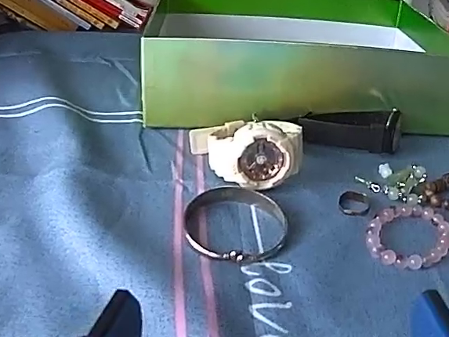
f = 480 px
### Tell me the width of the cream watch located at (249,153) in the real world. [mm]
~40 mm

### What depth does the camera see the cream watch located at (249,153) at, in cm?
~29.4 cm

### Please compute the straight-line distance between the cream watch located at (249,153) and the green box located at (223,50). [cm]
~8.6 cm

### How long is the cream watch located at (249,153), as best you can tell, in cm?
~5.9 cm

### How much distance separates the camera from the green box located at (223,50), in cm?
~33.2 cm

